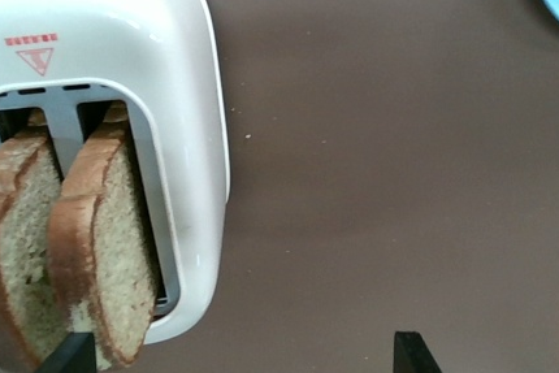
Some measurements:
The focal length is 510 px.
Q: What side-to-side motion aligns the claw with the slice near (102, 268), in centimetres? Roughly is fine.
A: Around 7 centimetres left.
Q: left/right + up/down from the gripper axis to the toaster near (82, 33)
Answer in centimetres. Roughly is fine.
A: Shift 8 centimetres left and 11 centimetres up.
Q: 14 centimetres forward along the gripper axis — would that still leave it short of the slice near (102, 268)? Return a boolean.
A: false
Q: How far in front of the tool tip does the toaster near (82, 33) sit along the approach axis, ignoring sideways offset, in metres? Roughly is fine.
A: About 0.08 metres, forward only.
